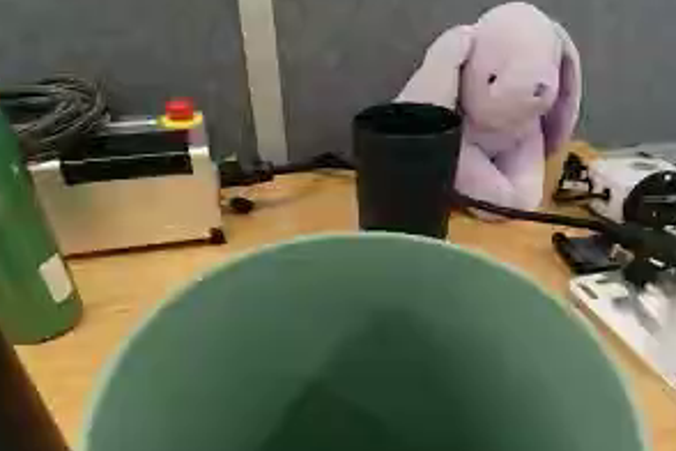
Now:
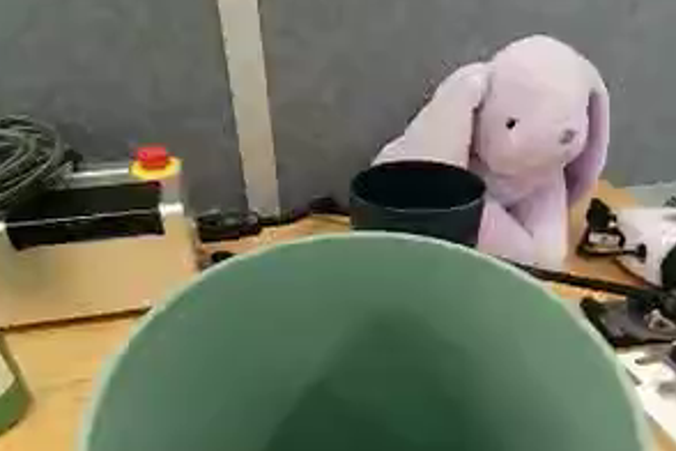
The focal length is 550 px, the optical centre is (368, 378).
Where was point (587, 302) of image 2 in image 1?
[557, 237]
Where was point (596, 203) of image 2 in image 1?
[572, 156]
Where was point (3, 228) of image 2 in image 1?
[58, 165]
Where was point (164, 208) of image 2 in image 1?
[193, 150]
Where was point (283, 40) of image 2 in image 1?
[291, 8]
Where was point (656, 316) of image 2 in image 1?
[617, 248]
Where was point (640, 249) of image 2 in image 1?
[605, 193]
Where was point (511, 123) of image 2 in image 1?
[492, 78]
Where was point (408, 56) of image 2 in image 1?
[402, 23]
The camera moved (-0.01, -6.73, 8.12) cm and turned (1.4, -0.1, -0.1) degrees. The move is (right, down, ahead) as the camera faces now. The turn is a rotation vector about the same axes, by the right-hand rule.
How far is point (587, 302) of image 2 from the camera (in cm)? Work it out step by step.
Match in image 1: (557, 237)
Lens distortion: small
Without the rotation = (557, 237) rotated by (-1.4, 0.1, 0.1) degrees = (557, 251)
Shift in y = 251 - 302 = -51 px
Pixels from centre = 251 - 378 = -127 px
Depth = (focal length × move down - pixels from centre × move ahead) / shift = (550 × (-6.73) - (-127) × 8.12) / (-51) = (-3701.5 - (-1031.24)) / (-51) = -2670.26 / (-51) = 52.4 cm
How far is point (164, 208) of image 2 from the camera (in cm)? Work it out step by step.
Match in image 1: (193, 150)
Lens distortion: small
Without the rotation = (193, 150) rotated by (-1.4, 0.1, 0.1) degrees = (196, 165)
Shift in y = 165 - 208 = -43 px
Pixels from centre = 165 - 378 = -213 px
Depth = (focal length × move down - pixels from centre × move ahead) / shift = (550 × (-6.73) - (-213) × 8.12) / (-43) = (-3701.5 - (-1729.56)) / (-43) = -1971.94 / (-43) = 45.9 cm
